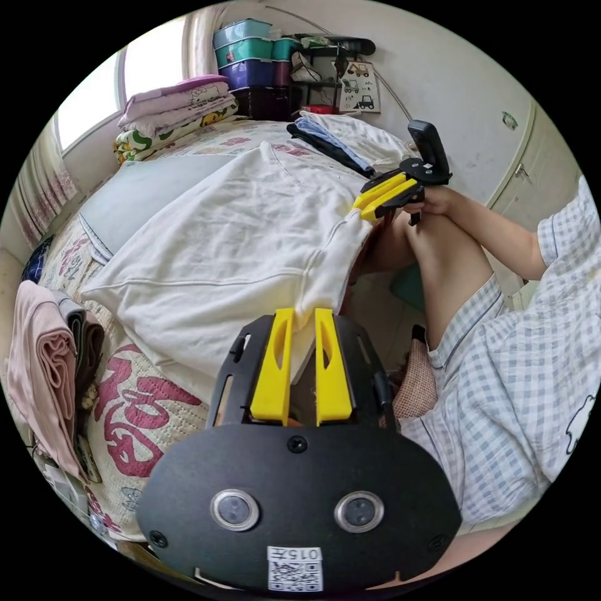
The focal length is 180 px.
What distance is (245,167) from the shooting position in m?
0.376

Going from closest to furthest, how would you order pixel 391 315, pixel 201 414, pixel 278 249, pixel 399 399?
pixel 201 414, pixel 278 249, pixel 399 399, pixel 391 315

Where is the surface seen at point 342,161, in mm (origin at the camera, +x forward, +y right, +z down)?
(531, 157, -556)

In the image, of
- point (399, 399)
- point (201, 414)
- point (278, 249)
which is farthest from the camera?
point (399, 399)

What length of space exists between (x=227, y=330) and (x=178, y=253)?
0.166m

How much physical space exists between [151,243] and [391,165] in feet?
2.602

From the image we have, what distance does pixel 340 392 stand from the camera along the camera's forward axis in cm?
6.9

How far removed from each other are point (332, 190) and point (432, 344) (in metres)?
0.507

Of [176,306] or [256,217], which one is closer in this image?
[176,306]

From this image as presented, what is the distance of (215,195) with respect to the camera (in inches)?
12.10

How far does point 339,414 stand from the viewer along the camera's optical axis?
0.061 meters

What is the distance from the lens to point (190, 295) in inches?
9.41

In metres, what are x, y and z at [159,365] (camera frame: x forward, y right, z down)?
(0.193, -0.201, 0.085)

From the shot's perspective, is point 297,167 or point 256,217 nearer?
point 256,217

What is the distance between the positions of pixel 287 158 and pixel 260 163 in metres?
0.096

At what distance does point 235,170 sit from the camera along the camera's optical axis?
356 millimetres

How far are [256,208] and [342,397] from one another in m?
0.385

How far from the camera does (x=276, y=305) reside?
251 millimetres

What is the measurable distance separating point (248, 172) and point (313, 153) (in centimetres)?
38.5

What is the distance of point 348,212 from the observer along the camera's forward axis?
0.359m

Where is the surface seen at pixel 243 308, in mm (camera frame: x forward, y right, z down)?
(242, -82, 4)

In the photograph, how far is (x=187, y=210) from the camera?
0.929ft

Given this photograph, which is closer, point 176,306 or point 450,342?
point 176,306
